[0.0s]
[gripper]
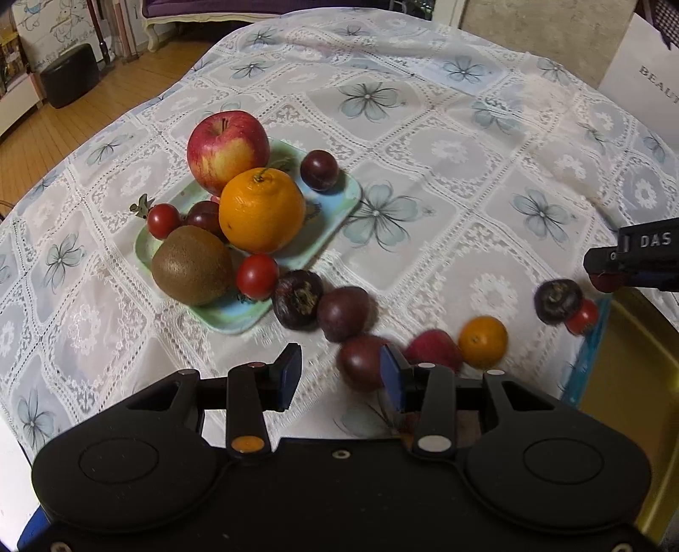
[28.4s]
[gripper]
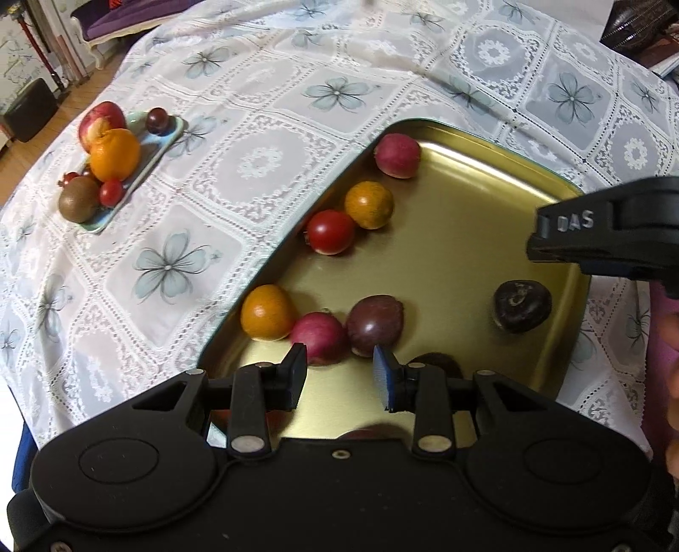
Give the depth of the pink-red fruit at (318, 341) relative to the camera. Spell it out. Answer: nineteen centimetres
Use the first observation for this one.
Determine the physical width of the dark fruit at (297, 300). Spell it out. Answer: three centimetres
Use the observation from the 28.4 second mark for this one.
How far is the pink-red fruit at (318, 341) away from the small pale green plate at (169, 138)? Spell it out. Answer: thirty-four centimetres
